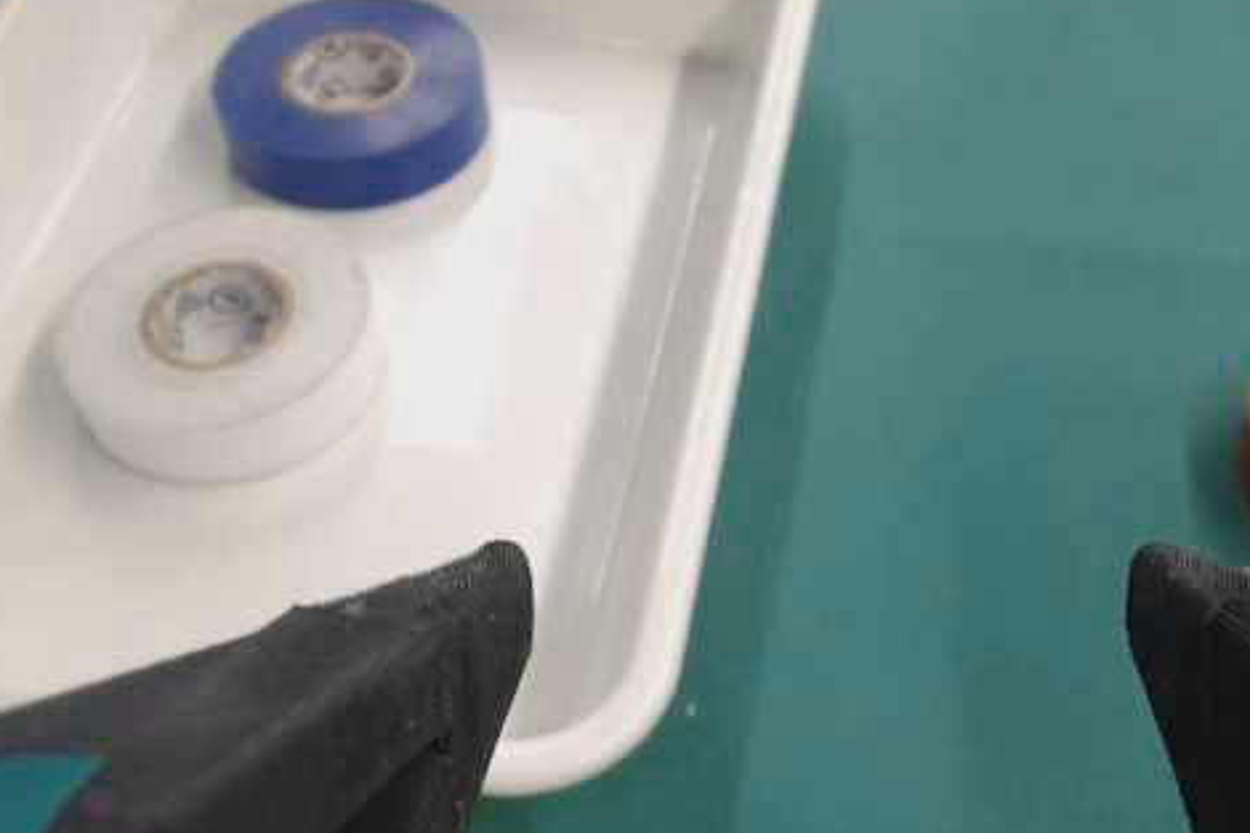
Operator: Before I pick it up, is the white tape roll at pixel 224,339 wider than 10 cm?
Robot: Nope.
